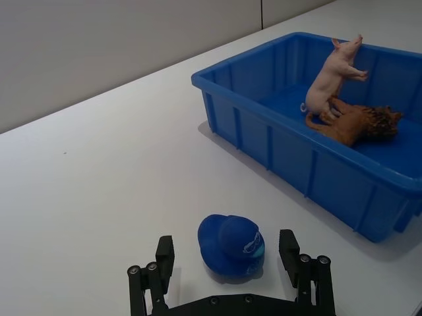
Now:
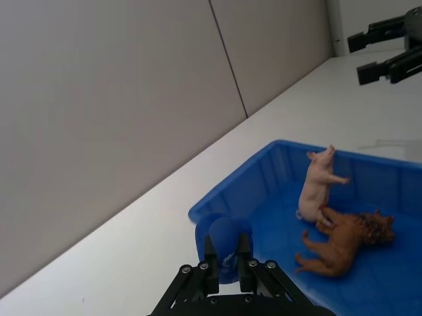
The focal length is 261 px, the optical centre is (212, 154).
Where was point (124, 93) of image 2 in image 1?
out of view
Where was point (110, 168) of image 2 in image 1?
[108, 35]
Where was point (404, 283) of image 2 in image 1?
[395, 170]
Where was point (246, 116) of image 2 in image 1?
[262, 28]
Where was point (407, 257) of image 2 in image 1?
[403, 152]
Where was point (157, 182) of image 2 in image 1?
[155, 69]
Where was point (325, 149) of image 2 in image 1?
[350, 42]
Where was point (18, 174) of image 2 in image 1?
[0, 5]
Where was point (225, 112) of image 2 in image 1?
[241, 14]
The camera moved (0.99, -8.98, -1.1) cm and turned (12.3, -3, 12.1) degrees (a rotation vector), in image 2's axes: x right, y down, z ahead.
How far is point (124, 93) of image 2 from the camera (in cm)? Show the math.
In image 1: out of view, so can't triangulate
Depth ≈ 47.3 cm
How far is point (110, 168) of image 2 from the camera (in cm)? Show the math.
In image 1: (108, 35)
Lens distortion: small
Corrected for the turn = (108, 35) rotated by (-12.3, 3, -12.1) degrees = (114, 119)
Shift in y = 119 - 168 = -49 px
Pixels from centre = 119 - 154 = -35 px
Depth = (focal length · move down - pixels from centre · move ahead) / shift = (261 · (-8.98) - (-35) · (-1.1)) / (-49) = (-2343.78 - 38.5) / (-49) = -2382.28 / (-49) = 48.6 cm
